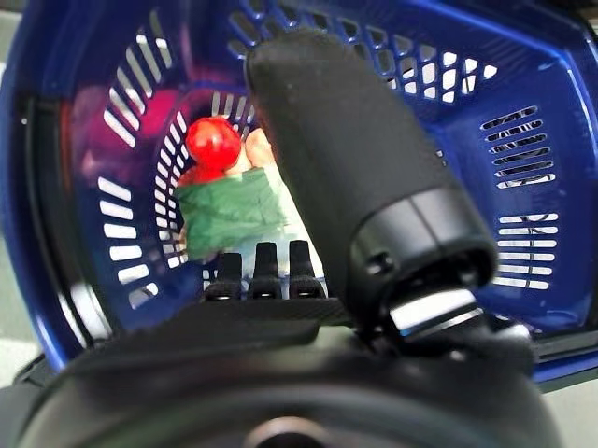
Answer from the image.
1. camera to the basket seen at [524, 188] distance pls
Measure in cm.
It's 30.8 centimetres away.
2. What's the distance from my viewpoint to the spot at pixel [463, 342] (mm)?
Depth: 53 millimetres.
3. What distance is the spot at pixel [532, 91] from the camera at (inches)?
I'd say 11.4 inches.
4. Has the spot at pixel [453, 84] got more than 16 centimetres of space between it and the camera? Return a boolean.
true
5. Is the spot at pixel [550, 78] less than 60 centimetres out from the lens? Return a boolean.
true
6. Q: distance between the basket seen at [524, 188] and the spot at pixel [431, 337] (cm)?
Estimated: 34.1 centimetres.
